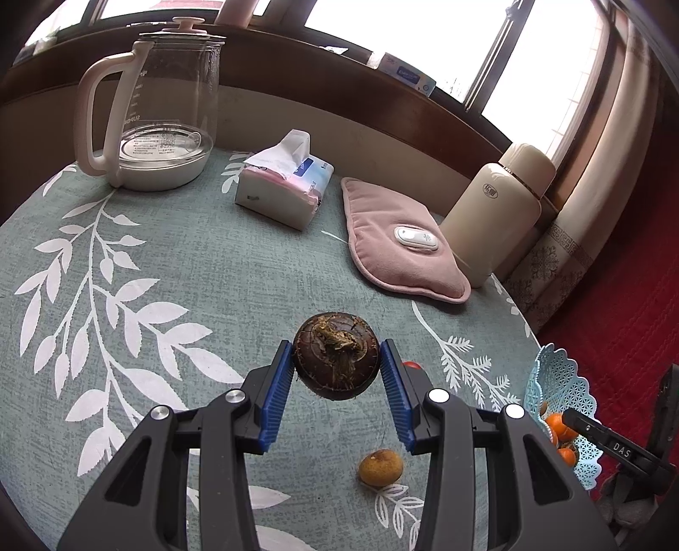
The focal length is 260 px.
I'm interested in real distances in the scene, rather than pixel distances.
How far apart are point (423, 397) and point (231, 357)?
0.424 ft

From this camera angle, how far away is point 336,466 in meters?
0.135

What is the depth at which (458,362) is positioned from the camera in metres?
0.244

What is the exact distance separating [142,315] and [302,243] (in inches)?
6.86

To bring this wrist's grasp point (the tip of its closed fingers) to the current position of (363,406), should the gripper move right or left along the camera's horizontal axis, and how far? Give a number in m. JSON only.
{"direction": "right", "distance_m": 0.020}

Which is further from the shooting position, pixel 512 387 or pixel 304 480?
pixel 512 387

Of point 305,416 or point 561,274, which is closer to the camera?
point 305,416

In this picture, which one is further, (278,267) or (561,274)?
(561,274)

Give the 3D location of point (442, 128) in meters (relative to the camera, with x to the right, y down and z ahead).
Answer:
(0.230, -0.328, 0.464)

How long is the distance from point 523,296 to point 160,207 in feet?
3.566

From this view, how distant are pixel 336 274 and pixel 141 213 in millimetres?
214

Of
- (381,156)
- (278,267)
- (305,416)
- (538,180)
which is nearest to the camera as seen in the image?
(305,416)

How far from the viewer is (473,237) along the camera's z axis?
352 mm

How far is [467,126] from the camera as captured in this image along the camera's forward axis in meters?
0.463

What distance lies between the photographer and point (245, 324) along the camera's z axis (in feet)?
0.596

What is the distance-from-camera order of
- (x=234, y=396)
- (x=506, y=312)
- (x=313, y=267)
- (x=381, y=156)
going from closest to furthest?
(x=234, y=396), (x=313, y=267), (x=506, y=312), (x=381, y=156)

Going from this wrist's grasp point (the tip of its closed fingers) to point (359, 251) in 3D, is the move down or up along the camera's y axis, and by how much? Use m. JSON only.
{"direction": "up", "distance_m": 0.066}

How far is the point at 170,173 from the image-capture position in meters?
0.237

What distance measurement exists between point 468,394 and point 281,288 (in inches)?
8.15

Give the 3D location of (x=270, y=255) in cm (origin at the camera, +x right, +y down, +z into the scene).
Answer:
(-6.2, -2.3, 23.8)

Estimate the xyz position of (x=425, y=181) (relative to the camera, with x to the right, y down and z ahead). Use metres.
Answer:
(0.207, -0.230, 0.556)

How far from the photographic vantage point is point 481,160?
53.2 centimetres

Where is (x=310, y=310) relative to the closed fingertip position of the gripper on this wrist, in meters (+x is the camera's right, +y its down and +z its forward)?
(-0.022, -0.009, 0.087)

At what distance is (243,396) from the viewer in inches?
2.95

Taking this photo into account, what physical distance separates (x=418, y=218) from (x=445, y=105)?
453mm

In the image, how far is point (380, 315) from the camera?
0.808 ft

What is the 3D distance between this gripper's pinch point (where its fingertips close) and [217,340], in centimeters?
8.8
